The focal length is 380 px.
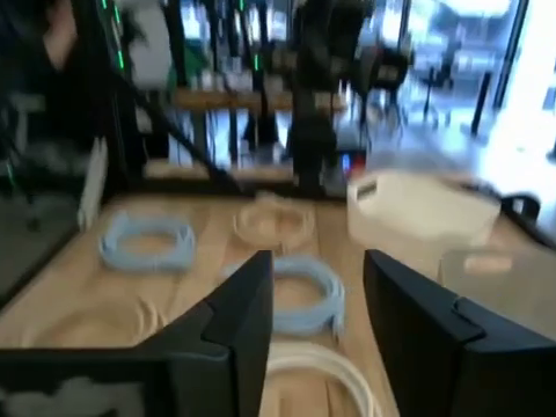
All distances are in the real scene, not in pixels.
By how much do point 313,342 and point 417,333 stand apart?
13.83 inches

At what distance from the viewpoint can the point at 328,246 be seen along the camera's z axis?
1.903ft

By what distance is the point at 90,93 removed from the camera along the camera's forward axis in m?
0.642

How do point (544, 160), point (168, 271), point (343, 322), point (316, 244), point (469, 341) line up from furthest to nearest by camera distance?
point (544, 160) > point (316, 244) > point (168, 271) > point (343, 322) > point (469, 341)

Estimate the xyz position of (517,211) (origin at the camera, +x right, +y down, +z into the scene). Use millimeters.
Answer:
(434, 5, 667)

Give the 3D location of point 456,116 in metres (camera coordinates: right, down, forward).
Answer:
(2.087, -1.074, 4.319)

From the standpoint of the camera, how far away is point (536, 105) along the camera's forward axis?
3.979 metres

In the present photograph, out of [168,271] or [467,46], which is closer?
[168,271]

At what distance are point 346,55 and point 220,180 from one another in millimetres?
335

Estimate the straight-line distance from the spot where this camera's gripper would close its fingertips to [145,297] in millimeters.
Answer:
409

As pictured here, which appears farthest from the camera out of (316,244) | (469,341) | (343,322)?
(316,244)

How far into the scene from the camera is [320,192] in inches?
28.12

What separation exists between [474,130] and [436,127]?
1.448 feet

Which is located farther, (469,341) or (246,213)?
(246,213)

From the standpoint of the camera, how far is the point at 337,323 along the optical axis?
1.372ft

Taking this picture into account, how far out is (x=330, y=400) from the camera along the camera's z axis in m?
0.345

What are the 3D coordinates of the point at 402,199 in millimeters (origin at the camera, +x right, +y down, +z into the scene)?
(213, -15, 639)

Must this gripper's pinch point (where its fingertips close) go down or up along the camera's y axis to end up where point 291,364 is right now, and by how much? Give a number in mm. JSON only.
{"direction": "down", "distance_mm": 137}

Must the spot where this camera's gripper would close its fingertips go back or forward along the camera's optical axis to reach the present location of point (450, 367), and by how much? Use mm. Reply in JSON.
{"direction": "back", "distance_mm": 43}

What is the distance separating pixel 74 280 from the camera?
49.0cm

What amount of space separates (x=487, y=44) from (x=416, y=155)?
1651mm

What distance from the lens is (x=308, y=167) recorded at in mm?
707

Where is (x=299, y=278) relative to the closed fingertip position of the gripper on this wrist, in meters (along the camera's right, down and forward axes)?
(0.015, 0.075, 0.397)

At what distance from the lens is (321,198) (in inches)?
28.17

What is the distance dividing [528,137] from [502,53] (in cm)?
94.7

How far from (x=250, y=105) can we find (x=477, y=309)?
1.734 metres

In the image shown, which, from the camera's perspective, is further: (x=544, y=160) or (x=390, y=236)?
(x=544, y=160)
